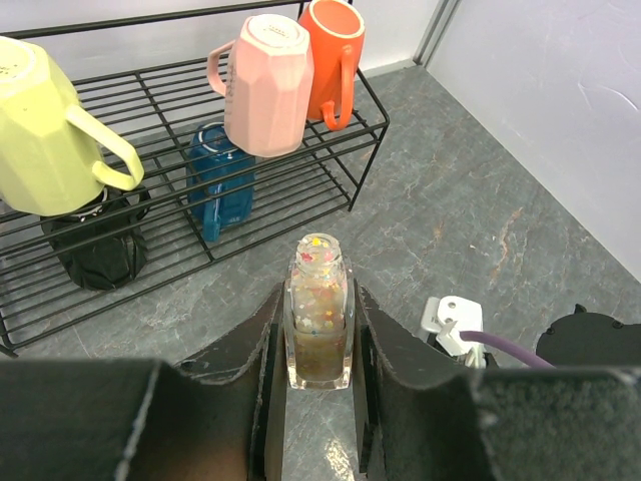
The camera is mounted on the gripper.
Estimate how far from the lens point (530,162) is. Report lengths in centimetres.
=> It's roughly 75.0 centimetres from the lens.
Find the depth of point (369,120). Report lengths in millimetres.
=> 689 millimetres or so.
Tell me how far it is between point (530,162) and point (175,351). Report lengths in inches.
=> Best guess: 27.5 inches.
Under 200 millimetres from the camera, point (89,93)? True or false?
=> False.
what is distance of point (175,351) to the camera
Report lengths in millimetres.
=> I'd estimate 421 millimetres.
